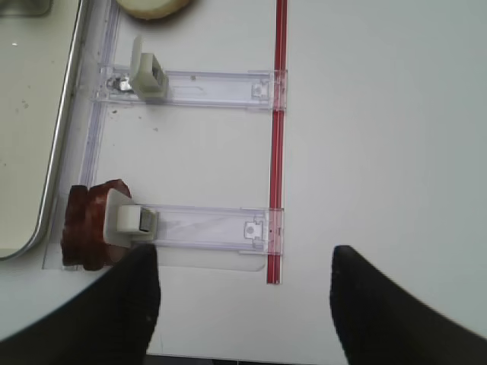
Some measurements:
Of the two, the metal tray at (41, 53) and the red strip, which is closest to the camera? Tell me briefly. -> The red strip, I think.
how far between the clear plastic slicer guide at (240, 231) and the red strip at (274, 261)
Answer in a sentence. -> It's about 3.7 cm.
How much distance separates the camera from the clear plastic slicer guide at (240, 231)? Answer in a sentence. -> It's 30.7 cm away.
